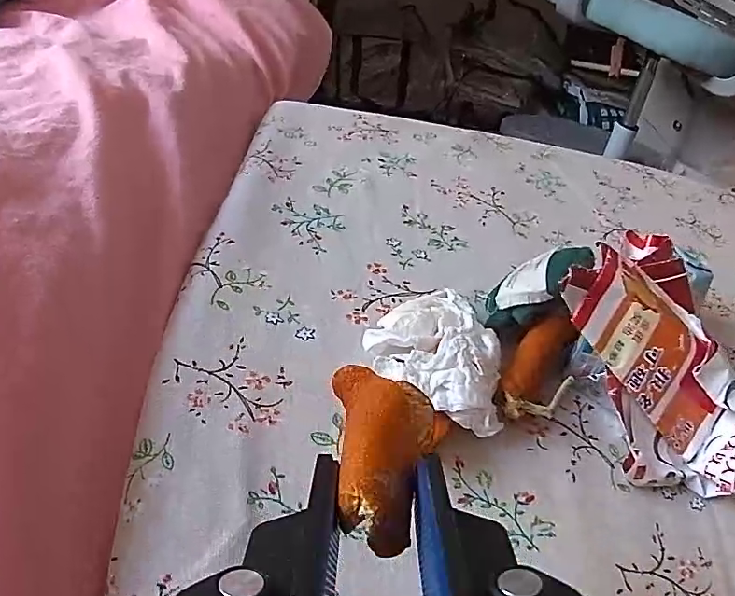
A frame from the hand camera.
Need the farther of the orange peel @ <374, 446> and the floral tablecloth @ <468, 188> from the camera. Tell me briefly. The floral tablecloth, it's more distant.
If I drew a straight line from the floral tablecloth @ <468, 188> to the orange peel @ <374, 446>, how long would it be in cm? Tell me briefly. Looks like 33 centimeters.
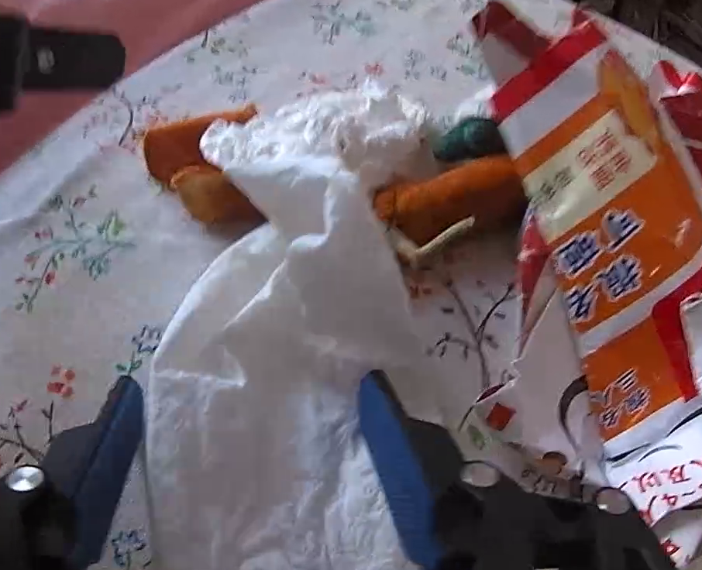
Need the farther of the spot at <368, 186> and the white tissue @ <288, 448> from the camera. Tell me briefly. The spot at <368, 186>, it's more distant.
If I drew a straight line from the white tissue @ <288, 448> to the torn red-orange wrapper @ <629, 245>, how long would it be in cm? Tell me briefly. Looks like 10 centimeters.
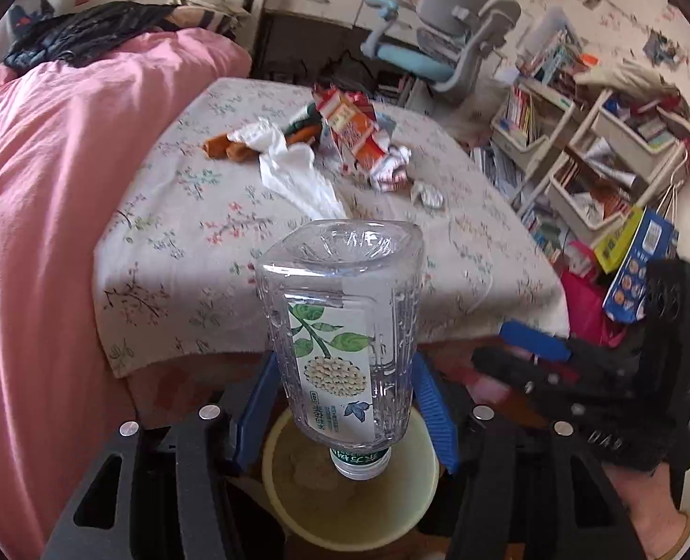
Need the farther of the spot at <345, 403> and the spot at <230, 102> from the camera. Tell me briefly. The spot at <230, 102>, it's more distant.
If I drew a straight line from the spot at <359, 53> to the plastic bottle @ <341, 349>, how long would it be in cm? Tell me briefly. Looks like 195 centimeters.
